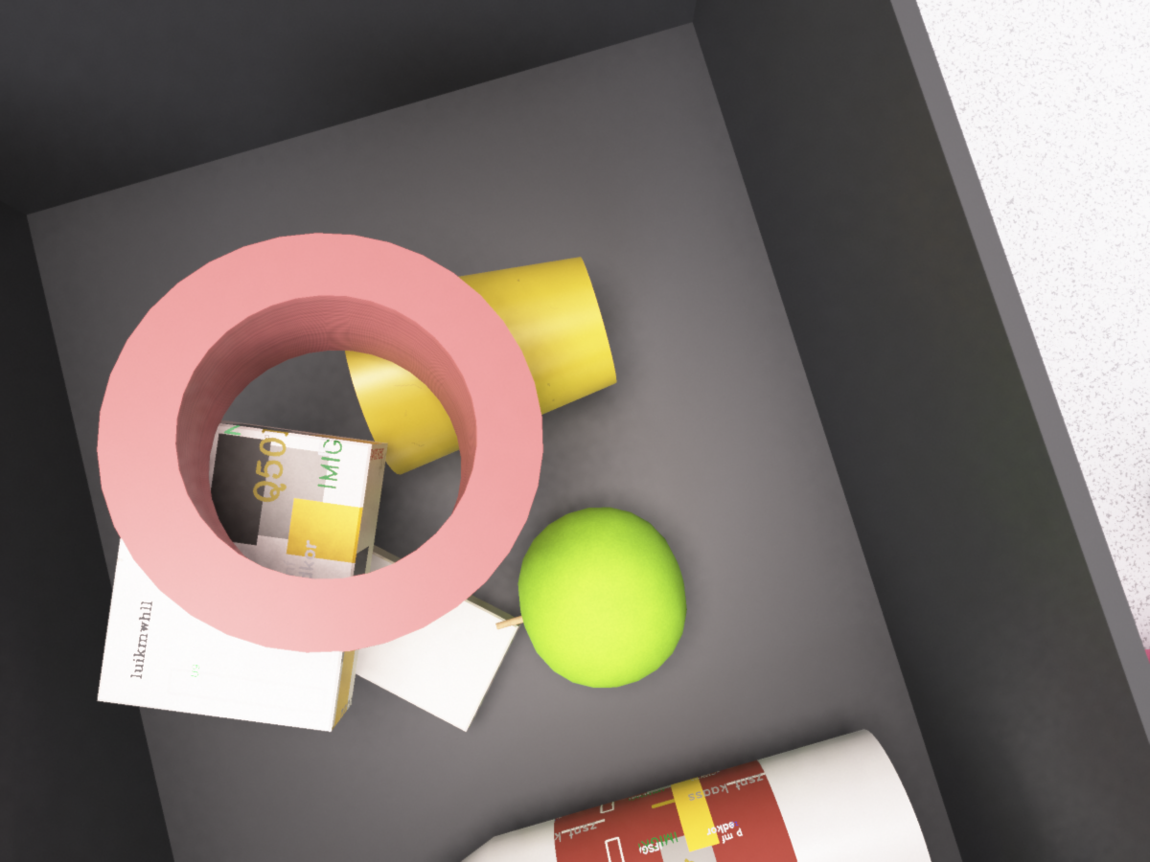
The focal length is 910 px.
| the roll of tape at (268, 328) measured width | 11.1 centimeters |
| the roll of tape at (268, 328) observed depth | 25.6 centimeters |
